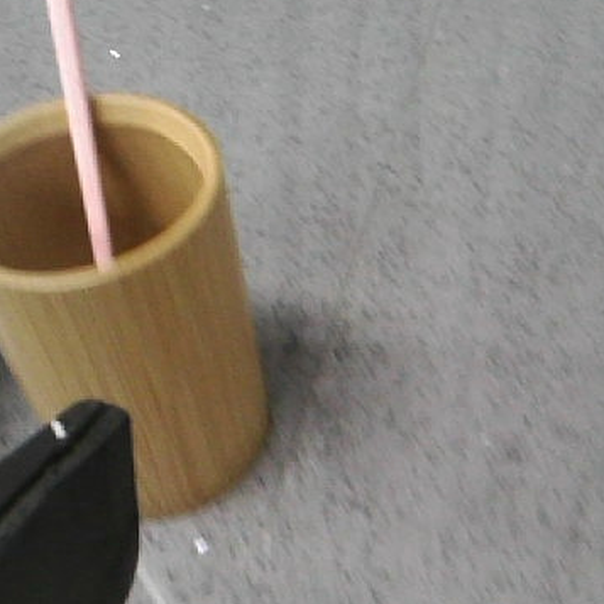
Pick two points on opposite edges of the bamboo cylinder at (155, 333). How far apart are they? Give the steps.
Physical size ≈ 14.8 cm
Edges: (33, 107), (234, 479)
Apparent size = sqrt((234 - 33)^2 + (479 - 107)^2) = 423 px
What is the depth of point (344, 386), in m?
0.345
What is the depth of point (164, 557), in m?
0.296
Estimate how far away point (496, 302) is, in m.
0.376
